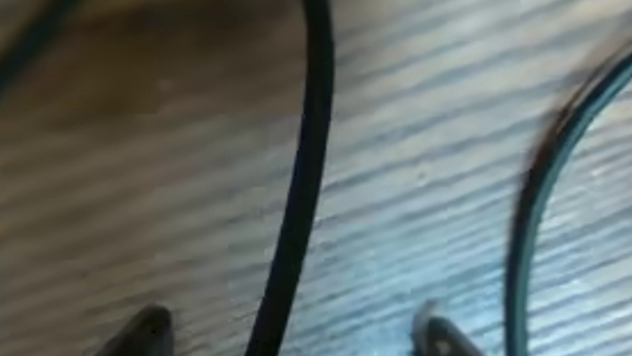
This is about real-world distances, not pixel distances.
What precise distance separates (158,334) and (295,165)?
5.0 cm

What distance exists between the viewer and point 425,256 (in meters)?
0.139

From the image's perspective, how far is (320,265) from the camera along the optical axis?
13.8 centimetres

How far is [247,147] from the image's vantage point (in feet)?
0.423

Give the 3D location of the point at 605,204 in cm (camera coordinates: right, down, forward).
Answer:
(5.3, 0.5, 13.7)

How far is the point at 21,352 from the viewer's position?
14.2 cm

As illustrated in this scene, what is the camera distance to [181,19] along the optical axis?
0.120m

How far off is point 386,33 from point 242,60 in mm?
25

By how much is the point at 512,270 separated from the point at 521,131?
27 mm

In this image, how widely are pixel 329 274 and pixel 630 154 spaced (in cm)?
5.8

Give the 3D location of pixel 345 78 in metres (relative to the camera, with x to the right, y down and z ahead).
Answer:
(0.005, -0.017, 0.126)

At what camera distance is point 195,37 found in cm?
12.1

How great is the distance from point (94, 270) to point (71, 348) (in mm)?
17

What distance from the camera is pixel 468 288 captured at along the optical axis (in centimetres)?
14.2

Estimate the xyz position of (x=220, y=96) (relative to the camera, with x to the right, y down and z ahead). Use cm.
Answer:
(-1.6, -1.4, 12.5)

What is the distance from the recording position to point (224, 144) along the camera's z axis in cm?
12.9

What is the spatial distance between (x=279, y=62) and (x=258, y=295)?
4.4 cm

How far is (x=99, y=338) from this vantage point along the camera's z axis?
0.141 metres
